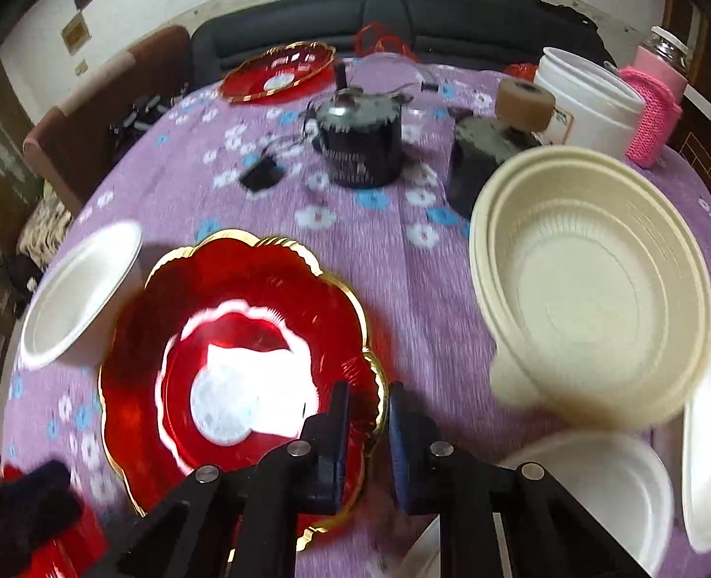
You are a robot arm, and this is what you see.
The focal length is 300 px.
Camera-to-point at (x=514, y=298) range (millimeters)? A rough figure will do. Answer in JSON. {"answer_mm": 140}
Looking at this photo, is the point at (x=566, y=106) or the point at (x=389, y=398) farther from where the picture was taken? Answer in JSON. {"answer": "point at (x=566, y=106)"}
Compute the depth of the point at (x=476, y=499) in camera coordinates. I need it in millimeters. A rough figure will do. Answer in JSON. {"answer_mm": 53}
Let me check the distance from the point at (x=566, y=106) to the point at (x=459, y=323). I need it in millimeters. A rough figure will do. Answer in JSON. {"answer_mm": 157}
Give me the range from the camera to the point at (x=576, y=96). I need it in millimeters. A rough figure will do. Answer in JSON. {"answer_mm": 118}
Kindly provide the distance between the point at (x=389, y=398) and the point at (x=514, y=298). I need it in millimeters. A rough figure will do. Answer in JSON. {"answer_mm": 85}
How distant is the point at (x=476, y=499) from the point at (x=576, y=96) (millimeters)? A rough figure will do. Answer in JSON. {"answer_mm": 211}
